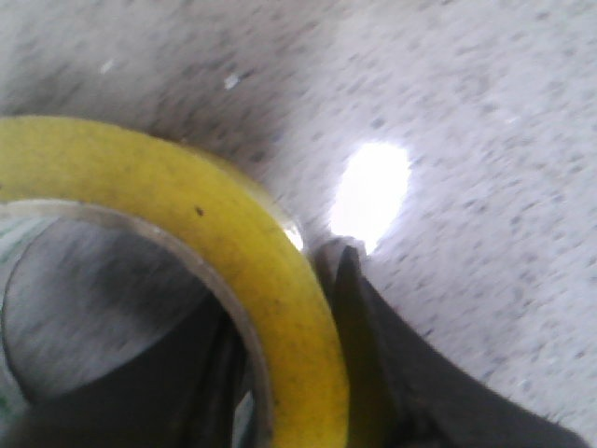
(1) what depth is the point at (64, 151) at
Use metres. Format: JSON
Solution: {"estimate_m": 0.083}
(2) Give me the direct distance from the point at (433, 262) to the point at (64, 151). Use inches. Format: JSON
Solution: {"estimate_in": 4.0}
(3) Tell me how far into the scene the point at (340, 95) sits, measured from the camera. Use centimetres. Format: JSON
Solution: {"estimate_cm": 13.1}
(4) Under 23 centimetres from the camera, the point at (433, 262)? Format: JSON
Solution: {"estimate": true}
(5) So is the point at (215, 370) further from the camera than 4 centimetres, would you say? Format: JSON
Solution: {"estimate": true}
